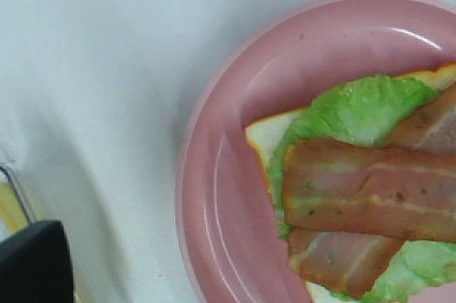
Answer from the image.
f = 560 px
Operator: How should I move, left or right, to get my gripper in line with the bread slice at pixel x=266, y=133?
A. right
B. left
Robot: B.
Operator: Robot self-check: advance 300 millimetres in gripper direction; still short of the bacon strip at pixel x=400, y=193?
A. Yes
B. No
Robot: B.
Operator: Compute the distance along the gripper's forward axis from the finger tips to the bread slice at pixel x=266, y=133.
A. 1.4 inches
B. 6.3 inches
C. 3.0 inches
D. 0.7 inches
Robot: B.
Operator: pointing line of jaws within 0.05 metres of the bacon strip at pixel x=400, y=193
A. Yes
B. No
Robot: B.
